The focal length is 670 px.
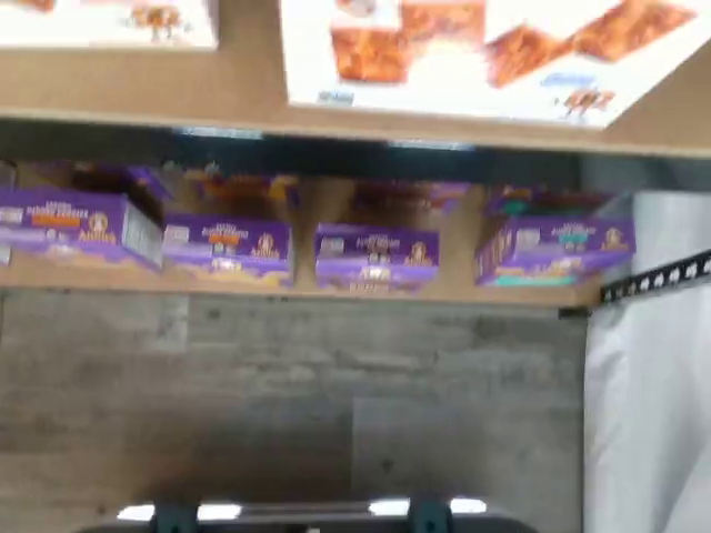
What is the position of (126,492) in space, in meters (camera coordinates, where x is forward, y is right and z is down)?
(0.961, -0.340, 0.304)

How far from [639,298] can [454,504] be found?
0.37 metres

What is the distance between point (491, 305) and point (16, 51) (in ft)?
2.71

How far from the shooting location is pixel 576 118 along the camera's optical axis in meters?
0.29

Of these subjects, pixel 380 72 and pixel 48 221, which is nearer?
pixel 380 72

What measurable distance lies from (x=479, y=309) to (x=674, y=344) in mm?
279

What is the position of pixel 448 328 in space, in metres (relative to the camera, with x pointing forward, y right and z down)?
(1.021, 0.127, 0.076)

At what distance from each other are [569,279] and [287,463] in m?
0.48

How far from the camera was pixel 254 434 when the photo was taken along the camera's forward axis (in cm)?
98.2

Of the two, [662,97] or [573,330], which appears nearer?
[662,97]

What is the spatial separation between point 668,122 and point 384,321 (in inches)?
28.90

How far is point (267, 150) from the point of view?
1.061 feet

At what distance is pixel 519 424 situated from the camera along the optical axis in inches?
39.62

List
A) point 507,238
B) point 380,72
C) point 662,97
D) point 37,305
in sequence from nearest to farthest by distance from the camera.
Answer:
1. point 380,72
2. point 662,97
3. point 507,238
4. point 37,305

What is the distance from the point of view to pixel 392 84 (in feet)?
0.87

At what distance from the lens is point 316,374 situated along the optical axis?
99.9 centimetres

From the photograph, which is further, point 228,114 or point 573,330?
point 573,330

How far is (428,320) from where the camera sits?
1.02 m

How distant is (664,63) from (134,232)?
2.147 feet

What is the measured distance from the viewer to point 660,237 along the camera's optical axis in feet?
3.19

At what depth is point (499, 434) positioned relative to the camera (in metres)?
1.00

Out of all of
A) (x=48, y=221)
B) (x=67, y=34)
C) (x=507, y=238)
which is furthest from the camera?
(x=507, y=238)

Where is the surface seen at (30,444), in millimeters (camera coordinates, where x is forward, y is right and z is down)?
(964, -478, 237)
